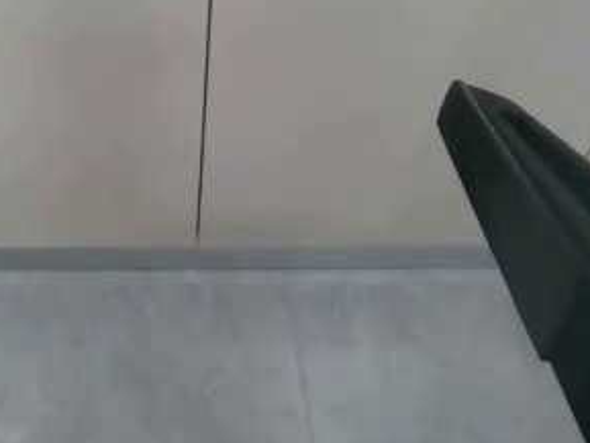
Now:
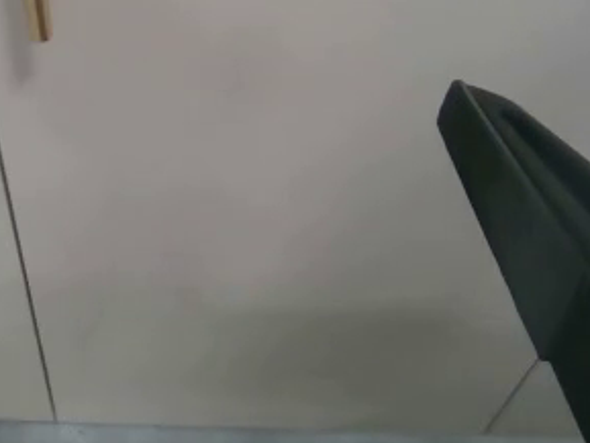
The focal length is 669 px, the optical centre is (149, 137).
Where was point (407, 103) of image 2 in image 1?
out of view
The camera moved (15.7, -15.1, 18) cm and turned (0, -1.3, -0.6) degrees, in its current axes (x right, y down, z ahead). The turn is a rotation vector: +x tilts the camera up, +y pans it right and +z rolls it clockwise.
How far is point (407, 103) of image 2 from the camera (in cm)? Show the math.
Match in image 1: out of view, so can't triangulate
Depth ≈ 33.2 cm
